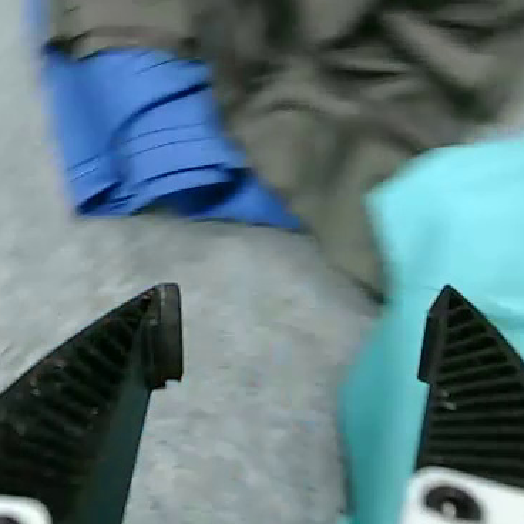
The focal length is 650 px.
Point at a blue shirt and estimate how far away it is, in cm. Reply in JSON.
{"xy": [138, 134], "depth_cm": 26.6}
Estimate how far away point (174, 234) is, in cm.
28.0
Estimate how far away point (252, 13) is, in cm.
28.8
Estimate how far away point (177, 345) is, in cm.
12.3
